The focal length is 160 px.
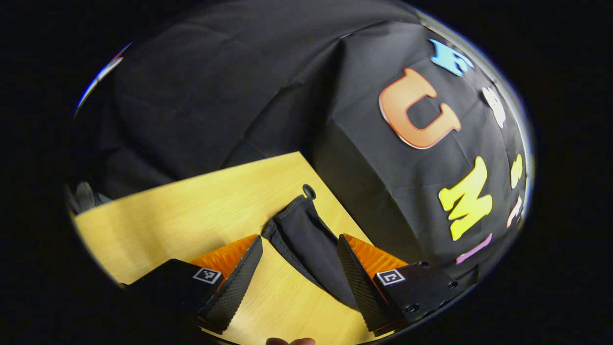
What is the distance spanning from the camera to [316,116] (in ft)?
1.771

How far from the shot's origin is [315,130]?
55.5 cm

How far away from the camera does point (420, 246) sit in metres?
0.459

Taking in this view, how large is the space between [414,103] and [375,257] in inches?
23.59

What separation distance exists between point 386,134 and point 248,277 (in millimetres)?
555

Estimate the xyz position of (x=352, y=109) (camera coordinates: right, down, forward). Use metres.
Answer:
(0.160, -0.247, 0.491)

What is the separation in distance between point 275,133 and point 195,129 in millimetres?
321

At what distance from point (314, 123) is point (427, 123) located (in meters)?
0.430

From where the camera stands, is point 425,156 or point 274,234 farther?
point 425,156

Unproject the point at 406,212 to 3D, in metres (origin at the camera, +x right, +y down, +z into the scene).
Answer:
(0.369, 0.166, 0.478)

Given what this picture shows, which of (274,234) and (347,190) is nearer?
(274,234)

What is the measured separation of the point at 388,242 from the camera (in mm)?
530

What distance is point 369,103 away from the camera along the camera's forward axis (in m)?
0.471

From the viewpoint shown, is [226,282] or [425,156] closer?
[226,282]

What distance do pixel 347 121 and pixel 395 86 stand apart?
25.8 cm

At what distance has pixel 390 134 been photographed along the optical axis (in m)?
0.472

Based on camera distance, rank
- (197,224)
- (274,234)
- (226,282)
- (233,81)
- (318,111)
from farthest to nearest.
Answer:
(318,111) → (233,81) → (274,234) → (197,224) → (226,282)

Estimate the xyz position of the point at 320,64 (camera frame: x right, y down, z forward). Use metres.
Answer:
(0.056, -0.463, 0.461)

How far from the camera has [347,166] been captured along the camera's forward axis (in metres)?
0.537

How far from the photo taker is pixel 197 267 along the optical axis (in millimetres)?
62

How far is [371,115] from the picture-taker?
0.479m

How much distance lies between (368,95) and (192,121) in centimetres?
64.0

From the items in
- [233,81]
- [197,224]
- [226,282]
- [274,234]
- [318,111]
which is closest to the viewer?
[226,282]
